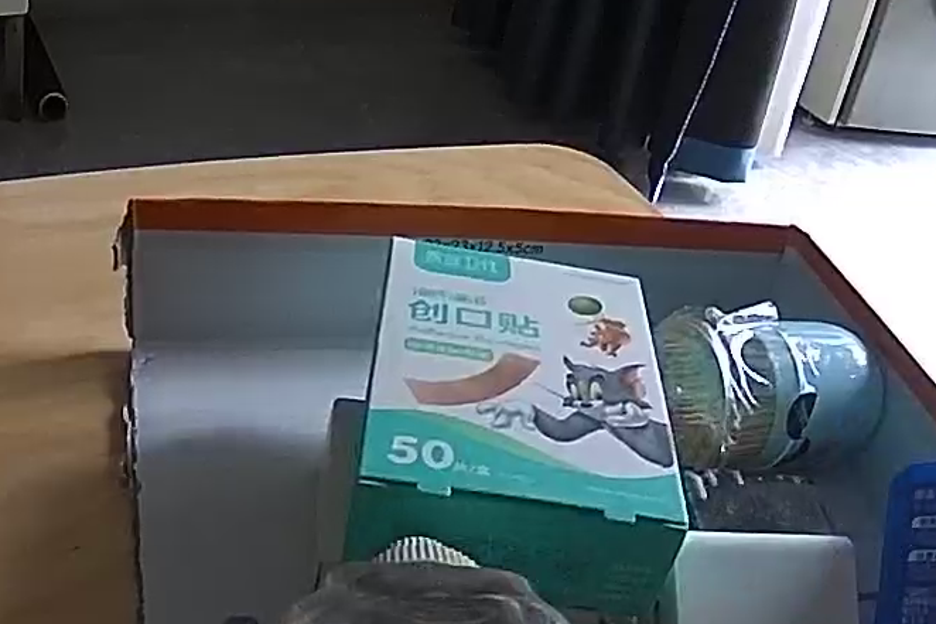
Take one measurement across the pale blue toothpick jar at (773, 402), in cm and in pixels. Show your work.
Actual size ≈ 4.9 cm
Opposite edges: (762, 303), (782, 470)
Apparent size = √((782 - 762)² + (470 - 303)²) = 168 px
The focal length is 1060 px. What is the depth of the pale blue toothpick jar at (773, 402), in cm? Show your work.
Distance from the camera = focal length × actual size / apparent size = 1060 × 4.9 / 168 = 30.9 cm
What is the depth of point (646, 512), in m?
0.213
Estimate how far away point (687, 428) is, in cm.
29.1
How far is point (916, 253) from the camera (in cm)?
141.8
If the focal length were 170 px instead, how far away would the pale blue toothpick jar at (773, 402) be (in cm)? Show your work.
Distance from the camera = focal length × actual size / apparent size = 170 × 4.9 / 168 = 5.0 cm
